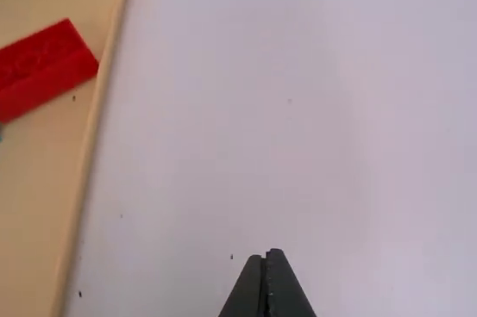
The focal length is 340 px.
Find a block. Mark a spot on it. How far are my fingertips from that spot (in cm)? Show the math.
Where the fingertips would meet: pixel (266, 270), depth ≈ 9.5 cm
Block: pixel (34, 70), depth ≈ 18.8 cm
Forward = object depth - fingertip depth = 18.8 - 9.5 = 9.3 cm
Right of the fingertips ≈ -13.1 cm
Down from the fingertips ≈ -7.9 cm
Total distance = sqrt(forward^2 + right^2 + down^2) = sqrt(9.3^2 + (-13.1)^2 + (-7.9)^2) = 17.9 cm
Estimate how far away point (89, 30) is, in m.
0.230
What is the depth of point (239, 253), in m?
0.169
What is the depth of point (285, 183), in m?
0.185
